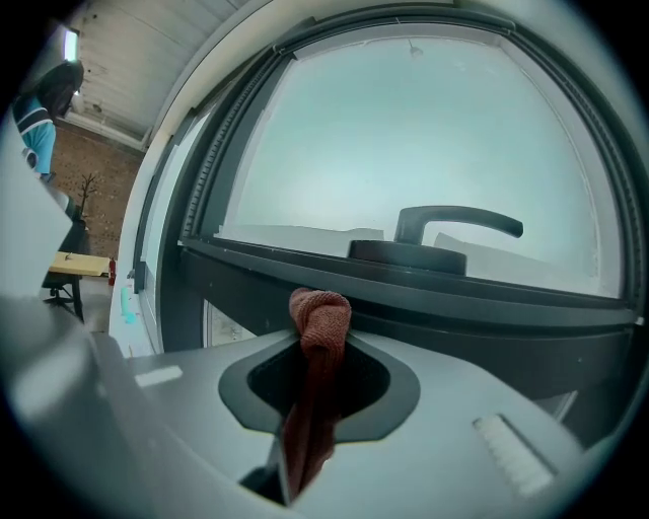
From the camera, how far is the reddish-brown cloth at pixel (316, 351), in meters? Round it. Roughly 0.08 meters from the viewpoint.
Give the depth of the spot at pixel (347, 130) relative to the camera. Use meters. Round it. The depth is 0.22 meters.
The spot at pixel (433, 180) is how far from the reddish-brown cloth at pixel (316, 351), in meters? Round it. That's roughly 0.22 meters.
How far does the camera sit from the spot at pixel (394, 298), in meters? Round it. 0.09 meters from the camera.
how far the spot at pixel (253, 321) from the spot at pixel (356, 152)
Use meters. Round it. My estimate is 0.27 meters.
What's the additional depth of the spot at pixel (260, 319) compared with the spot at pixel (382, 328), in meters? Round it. Roughly 0.05 meters farther from the camera.
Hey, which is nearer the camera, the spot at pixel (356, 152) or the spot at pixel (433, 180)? The spot at pixel (433, 180) is the nearer one.
